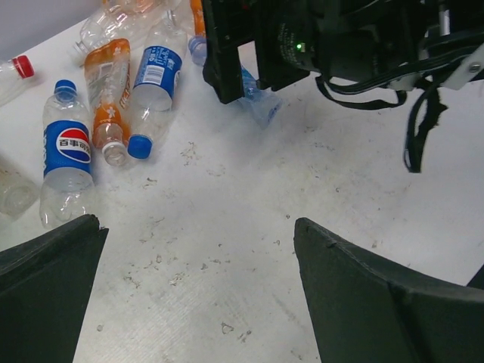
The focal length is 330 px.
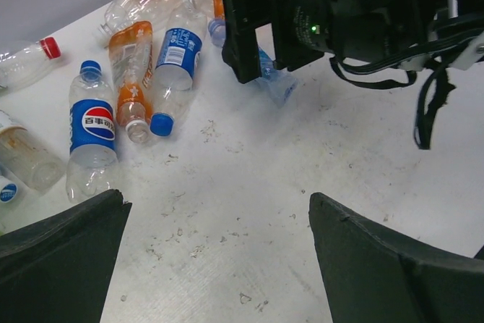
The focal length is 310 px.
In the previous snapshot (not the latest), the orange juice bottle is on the left.
